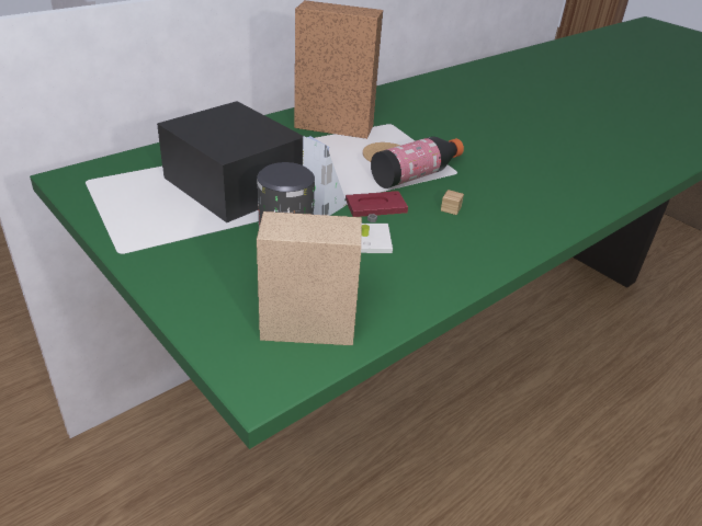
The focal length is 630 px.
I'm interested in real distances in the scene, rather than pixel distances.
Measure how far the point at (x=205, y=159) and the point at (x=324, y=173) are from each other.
Approx. 6.6 in.
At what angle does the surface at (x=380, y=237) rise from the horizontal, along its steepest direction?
Approx. 0°.
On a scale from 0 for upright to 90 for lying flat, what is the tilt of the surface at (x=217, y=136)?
Approx. 90°.
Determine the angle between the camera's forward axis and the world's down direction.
Approx. 54°.
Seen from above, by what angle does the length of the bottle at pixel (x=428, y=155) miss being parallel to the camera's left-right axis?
Approx. 36°.
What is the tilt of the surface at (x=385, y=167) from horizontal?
Approx. 89°.
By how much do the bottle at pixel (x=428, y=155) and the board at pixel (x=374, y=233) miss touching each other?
Approx. 3.9 in.
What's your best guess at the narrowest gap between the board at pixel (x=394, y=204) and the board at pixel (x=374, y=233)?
Approx. 1.1 in.
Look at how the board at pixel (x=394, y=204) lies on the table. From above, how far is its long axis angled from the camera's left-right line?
Approx. 14°.
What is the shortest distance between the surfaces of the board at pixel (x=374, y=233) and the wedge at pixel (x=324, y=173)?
Approx. 1.9 in.
